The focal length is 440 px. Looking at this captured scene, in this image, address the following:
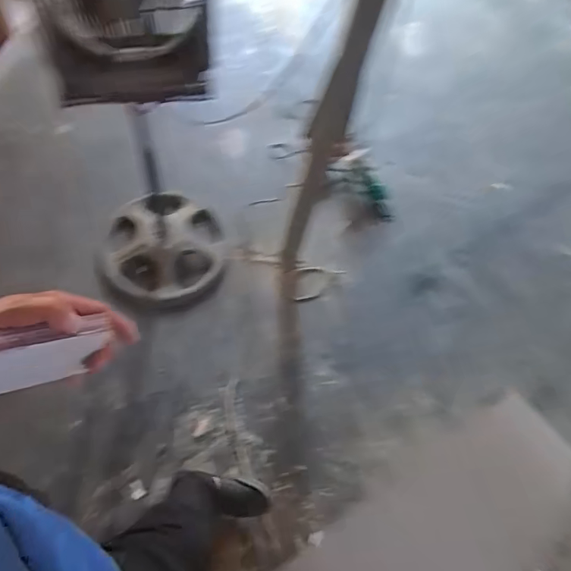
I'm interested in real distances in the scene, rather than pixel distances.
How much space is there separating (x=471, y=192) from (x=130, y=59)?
153.0 centimetres

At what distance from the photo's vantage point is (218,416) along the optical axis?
1.356m

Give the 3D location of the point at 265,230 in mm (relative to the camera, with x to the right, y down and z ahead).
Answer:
(-75, -194, 1540)

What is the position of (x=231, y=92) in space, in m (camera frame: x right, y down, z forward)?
(-0.236, -0.842, 1.825)

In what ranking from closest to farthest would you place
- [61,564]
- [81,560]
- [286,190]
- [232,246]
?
[61,564]
[81,560]
[286,190]
[232,246]

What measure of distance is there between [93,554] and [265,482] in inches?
31.38

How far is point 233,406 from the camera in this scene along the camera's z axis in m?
1.385

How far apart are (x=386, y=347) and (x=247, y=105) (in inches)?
46.58

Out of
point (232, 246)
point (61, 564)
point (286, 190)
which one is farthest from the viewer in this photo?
point (232, 246)

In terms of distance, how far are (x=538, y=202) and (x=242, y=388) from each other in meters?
1.468

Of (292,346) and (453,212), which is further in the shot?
(453,212)

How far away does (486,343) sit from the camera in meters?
1.460

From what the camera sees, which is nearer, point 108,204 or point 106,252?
point 106,252

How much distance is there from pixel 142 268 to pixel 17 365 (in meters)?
1.190

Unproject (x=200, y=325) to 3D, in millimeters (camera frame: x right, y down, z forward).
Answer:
(-295, 136, 1487)

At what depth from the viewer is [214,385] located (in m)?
1.406

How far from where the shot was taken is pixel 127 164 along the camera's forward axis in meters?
1.814

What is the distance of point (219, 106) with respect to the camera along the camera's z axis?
72.26 inches

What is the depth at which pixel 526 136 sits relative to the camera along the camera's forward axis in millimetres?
2083

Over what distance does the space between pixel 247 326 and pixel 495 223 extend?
112.3 cm

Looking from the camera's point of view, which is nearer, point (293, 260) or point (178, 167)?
point (293, 260)

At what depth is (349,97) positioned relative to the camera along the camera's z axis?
3.450ft

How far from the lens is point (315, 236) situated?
5.801 feet
